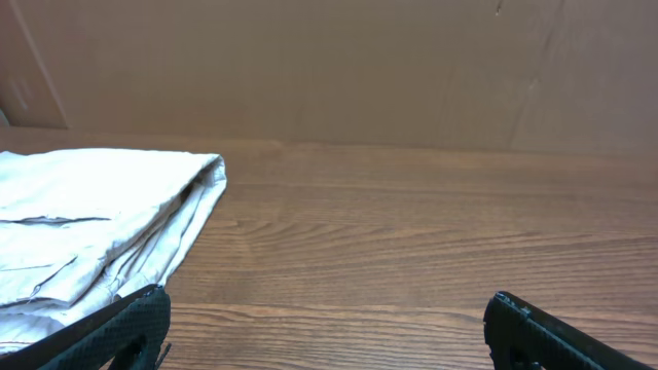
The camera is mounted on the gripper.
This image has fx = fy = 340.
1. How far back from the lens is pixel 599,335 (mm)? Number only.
292
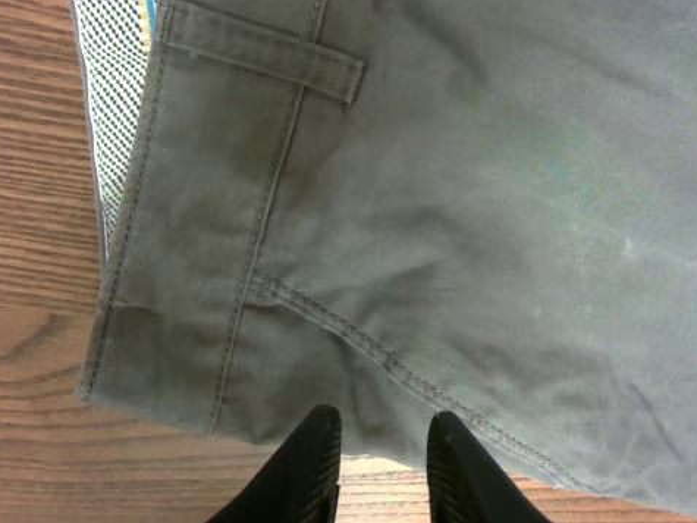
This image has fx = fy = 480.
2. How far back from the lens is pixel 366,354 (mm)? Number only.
164
